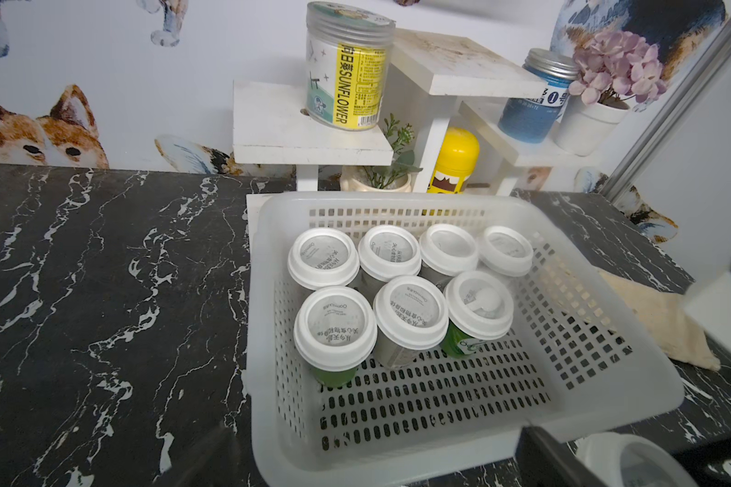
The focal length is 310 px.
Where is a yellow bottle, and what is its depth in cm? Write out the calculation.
Pixel: (458, 155)
Endpoints: (437, 158), (473, 170)
Span in pixels = sqrt((473 - 437)^2 + (170 - 158)^2) = 38 px
Real span: about 5.5 cm
Distance = focal length * real span / span in pixels = 310 * 5.5 / 38 = 44.9 cm
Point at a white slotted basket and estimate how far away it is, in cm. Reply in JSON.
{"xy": [577, 373], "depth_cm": 33.3}
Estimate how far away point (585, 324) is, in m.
0.34
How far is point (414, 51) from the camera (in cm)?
30.2
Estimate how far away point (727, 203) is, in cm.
55.8
